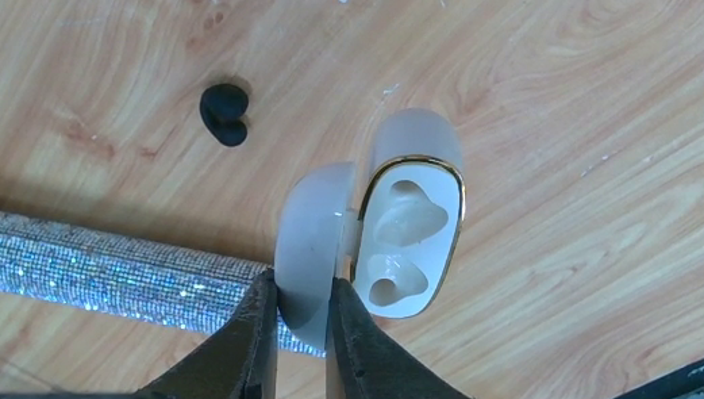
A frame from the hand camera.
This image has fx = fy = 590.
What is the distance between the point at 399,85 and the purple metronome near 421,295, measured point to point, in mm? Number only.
Can't see any purple metronome.
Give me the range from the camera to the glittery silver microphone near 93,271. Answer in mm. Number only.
262
